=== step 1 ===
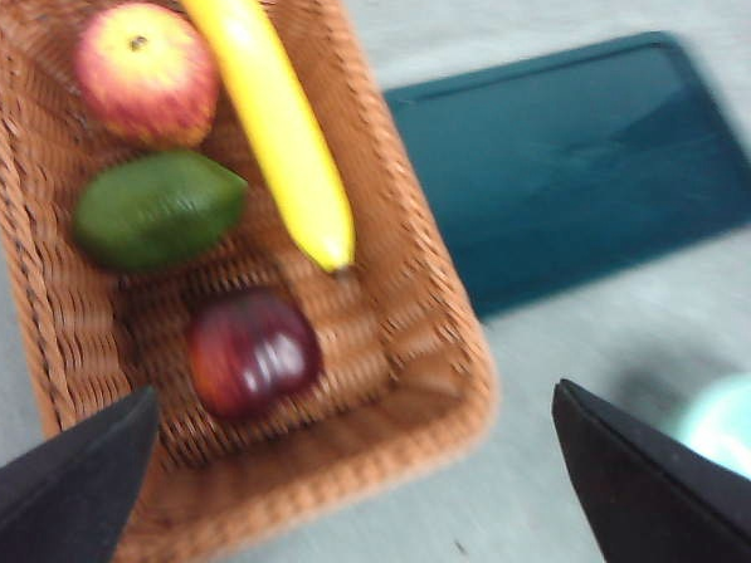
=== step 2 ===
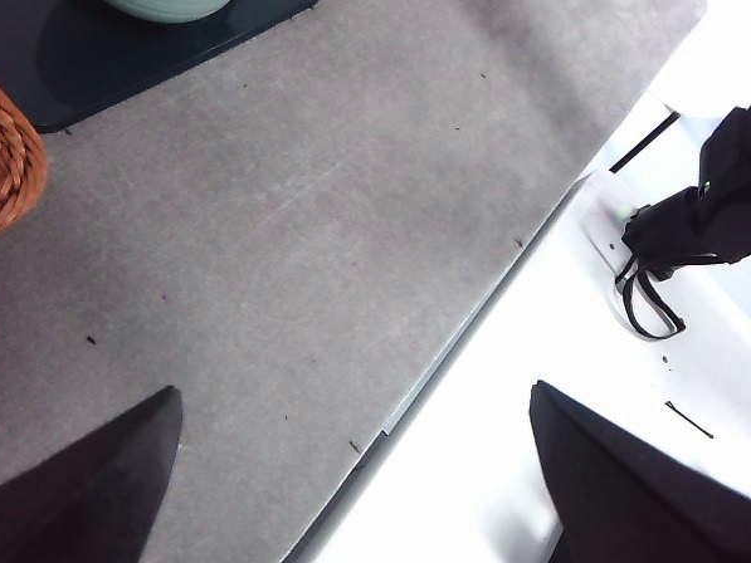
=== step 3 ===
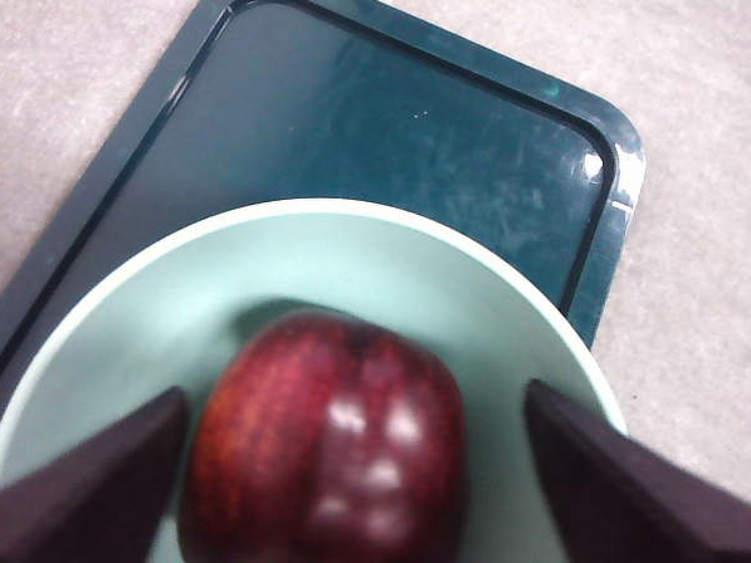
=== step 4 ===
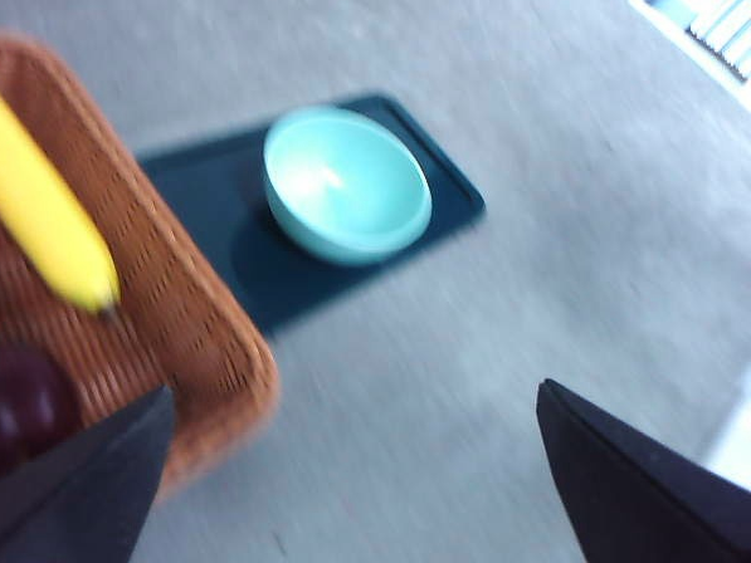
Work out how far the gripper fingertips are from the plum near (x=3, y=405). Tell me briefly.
The plum near (x=3, y=405) lies roughly 19.2 centimetres from the fingertips.
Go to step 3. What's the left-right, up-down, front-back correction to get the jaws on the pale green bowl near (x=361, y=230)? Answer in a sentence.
The hand-frame displacement from the fingertips to the pale green bowl near (x=361, y=230) is 0.0 centimetres to the left, 3.3 centimetres up and 1.8 centimetres forward.
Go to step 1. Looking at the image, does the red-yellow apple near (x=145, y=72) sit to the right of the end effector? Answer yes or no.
no
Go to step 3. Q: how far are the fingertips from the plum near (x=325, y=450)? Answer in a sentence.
From the fingertips, the distance to the plum near (x=325, y=450) comes to 2.0 centimetres.
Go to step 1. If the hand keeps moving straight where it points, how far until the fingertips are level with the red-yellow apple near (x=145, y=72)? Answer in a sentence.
Looking down the gripper's axis, the fingertips are behind the red-yellow apple near (x=145, y=72) by 18.8 centimetres.
